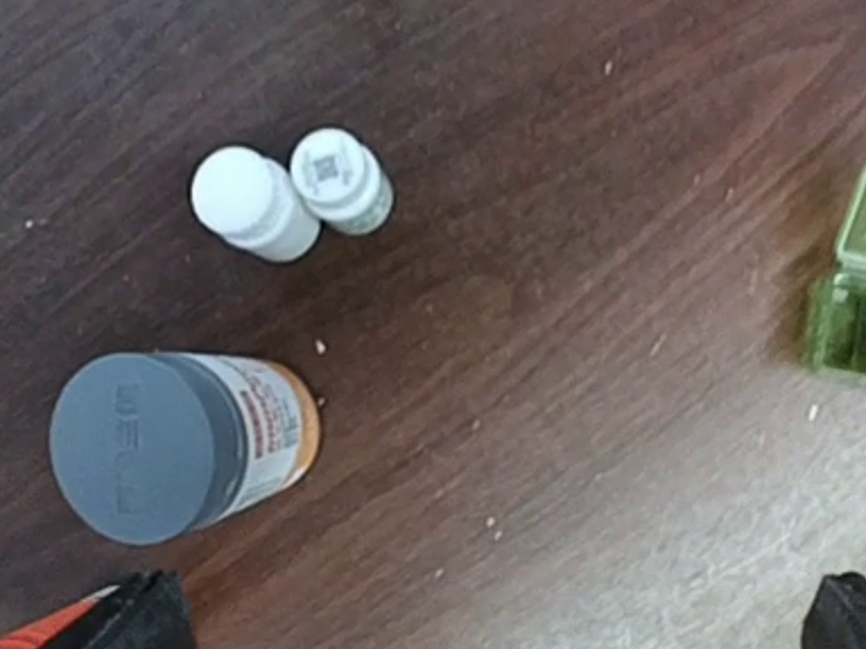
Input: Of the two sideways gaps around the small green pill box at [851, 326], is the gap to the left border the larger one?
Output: yes
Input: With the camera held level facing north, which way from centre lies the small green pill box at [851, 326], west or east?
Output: east
